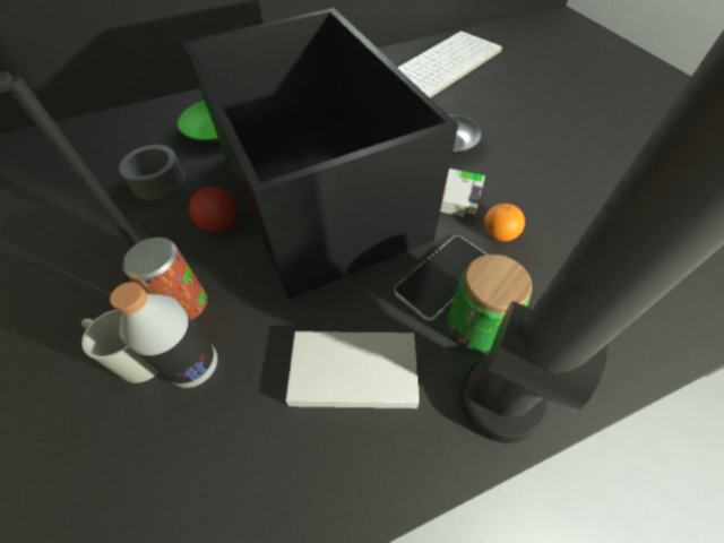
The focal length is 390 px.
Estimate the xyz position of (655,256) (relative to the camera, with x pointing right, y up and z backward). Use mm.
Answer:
(155, 8, -206)

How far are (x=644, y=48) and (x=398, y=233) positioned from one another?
0.953m

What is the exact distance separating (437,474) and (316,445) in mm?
147

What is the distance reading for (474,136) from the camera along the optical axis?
79.2 centimetres

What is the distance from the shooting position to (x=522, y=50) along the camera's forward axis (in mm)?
1023

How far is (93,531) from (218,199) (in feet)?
1.487

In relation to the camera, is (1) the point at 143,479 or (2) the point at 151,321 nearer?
(2) the point at 151,321

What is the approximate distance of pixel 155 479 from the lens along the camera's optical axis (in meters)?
0.456

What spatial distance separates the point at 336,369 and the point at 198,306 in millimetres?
227

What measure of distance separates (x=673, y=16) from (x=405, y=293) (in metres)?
0.994

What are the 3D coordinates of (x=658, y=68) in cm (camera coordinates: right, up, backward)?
(73.0, 50.0, -96.0)

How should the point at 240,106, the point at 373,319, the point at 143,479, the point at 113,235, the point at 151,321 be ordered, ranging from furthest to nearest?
the point at 240,106, the point at 113,235, the point at 373,319, the point at 143,479, the point at 151,321

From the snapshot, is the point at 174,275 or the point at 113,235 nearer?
the point at 174,275

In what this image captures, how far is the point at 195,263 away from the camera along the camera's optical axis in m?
0.637

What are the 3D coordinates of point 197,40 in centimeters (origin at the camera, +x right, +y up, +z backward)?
(-26.0, 36.5, -61.6)

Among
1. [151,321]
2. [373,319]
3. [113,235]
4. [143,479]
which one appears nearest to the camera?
[151,321]

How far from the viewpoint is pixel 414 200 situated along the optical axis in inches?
21.71

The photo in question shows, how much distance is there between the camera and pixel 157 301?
0.420 meters

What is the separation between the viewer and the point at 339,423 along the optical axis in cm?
48.8

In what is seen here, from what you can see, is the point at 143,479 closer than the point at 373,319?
Yes

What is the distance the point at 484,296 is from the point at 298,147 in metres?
0.525

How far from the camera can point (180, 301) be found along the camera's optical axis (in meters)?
0.533

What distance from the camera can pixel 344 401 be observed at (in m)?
0.481
